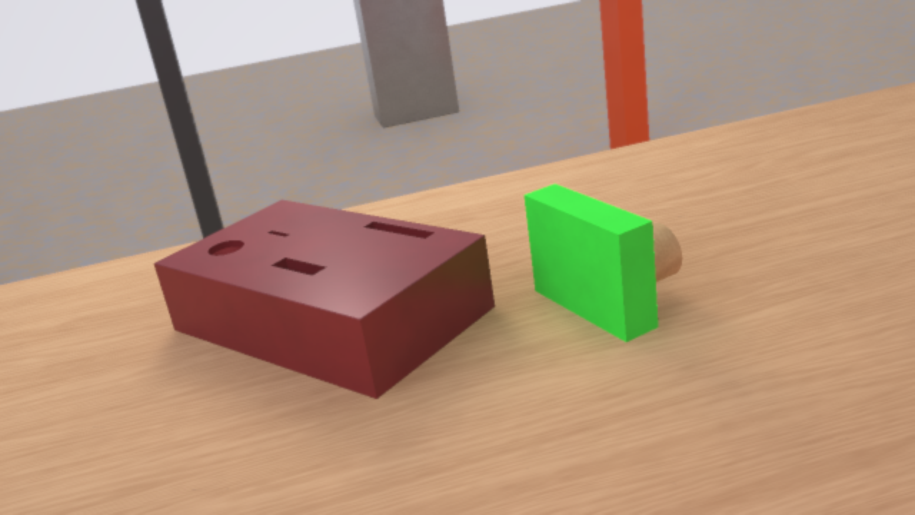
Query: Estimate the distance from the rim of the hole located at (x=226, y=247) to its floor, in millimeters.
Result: ~5 mm
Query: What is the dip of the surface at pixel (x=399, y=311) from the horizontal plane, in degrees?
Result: ~90°
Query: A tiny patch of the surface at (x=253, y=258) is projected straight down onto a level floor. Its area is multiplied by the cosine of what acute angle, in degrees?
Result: ~0°
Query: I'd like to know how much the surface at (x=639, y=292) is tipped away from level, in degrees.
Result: ~90°
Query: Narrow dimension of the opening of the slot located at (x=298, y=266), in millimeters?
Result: ~13 mm
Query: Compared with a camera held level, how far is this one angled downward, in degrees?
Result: ~25°
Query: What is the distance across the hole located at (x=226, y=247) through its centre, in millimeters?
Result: ~25 mm
